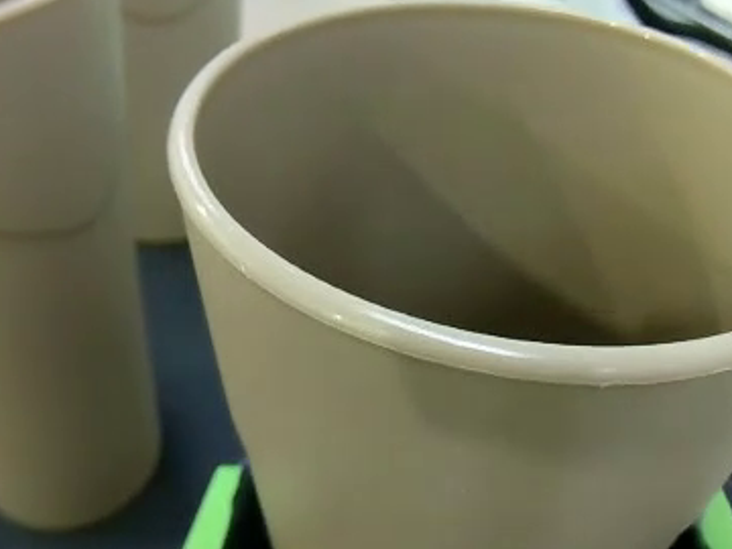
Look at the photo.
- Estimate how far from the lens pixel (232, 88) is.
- About 96mm
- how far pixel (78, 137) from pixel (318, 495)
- About 93mm
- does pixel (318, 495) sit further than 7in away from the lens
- No
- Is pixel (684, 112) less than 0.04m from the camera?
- No
